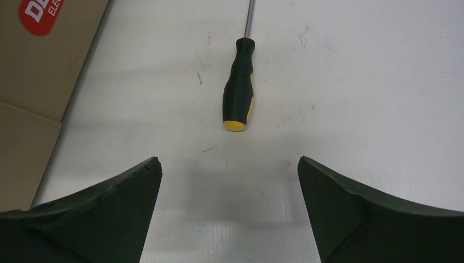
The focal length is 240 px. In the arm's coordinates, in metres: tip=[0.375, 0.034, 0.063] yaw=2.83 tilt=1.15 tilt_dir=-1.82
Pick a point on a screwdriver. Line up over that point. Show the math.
Screwdriver: at (237, 98)
Going straight down, the gripper lands at: (239, 170)
Gap right in the image ≈ 0.003 m
Gap up in the image ≈ 0.053 m
Image right, in the arm's axes = (cos(yaw), sin(yaw)) = (cos(2.83), sin(2.83)) = (-0.952, 0.307)
Image up, in the arm's axes = (-sin(yaw), cos(yaw)) = (-0.307, -0.952)
Move = gap right × image right + gap up × image up = 0.003 × (-0.952, 0.307) + 0.053 × (-0.307, -0.952) = (-0.019, -0.050) m
Goal = tip + move = (0.375, 0.034) + (-0.019, -0.050) = (0.356, -0.016) m
Distance to move = √((-0.019)² + (-0.050)²) = 0.053 m
Lined up to begin with (within 0.02 m)? 0.053 ≥ 0.02, so no
